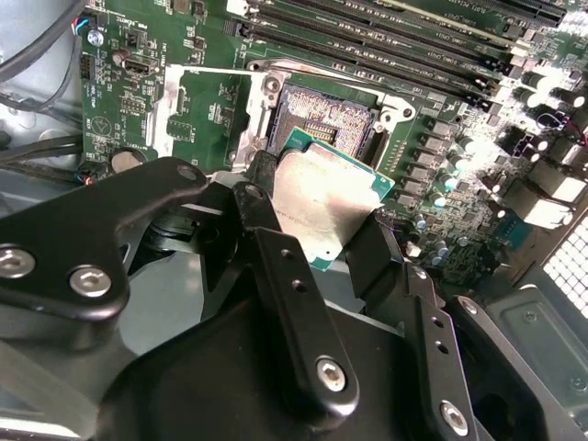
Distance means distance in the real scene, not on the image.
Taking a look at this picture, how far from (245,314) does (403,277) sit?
59mm

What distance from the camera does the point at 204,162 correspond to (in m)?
0.24

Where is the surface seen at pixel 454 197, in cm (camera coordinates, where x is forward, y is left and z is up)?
(25.2, -11.2, 1.4)

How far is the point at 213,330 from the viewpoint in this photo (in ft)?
0.23

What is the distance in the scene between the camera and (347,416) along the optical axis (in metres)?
0.06

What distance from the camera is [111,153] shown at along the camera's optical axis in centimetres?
23.4

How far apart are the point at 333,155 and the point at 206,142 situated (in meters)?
0.12

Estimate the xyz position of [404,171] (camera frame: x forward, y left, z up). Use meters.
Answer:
(0.241, -0.074, 0.031)

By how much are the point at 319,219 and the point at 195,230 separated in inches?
2.03

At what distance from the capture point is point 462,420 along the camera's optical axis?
0.07 metres

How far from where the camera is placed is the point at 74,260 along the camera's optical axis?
0.213ft

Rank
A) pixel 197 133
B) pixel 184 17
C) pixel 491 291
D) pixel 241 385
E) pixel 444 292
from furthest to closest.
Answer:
pixel 444 292, pixel 491 291, pixel 197 133, pixel 184 17, pixel 241 385

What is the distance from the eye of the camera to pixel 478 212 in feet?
0.85

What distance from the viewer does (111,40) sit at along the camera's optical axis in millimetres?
198

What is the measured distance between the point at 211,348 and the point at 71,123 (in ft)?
0.76

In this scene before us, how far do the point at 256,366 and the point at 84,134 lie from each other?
21.9 centimetres

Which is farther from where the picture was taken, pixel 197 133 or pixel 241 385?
pixel 197 133

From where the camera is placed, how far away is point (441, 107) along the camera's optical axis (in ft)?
0.71

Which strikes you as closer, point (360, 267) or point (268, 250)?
point (268, 250)

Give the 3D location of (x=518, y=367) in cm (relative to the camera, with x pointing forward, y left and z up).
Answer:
(9.2, -5.8, -3.8)

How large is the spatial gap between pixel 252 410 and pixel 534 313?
224 millimetres

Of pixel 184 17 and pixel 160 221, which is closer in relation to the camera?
pixel 160 221

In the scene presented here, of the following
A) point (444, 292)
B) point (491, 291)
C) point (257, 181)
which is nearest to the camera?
point (257, 181)
